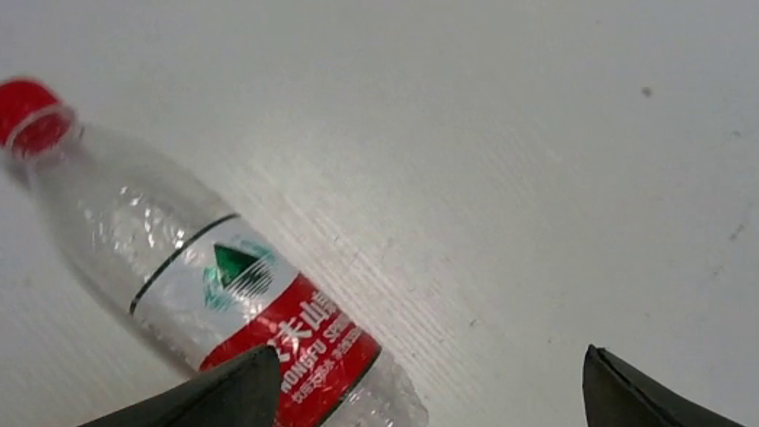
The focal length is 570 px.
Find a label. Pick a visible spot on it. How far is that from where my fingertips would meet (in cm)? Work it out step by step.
Where the fingertips would meet: at (429, 361), depth ≈ 14.9 cm
Label: at (226, 296), depth ≈ 22.6 cm
Ahead = object depth - fingertip depth = 22.6 - 14.9 = 7.7 cm
Right of the fingertips ≈ -8.5 cm
Down from the fingertips ≈ -1.7 cm
Total distance = √(ahead² + right² + down²) = √(7.7² + (-8.5)² + (-1.7)²) = 11.6 cm
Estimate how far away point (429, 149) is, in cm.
32.4
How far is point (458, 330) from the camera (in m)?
0.317
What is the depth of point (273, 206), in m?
0.295
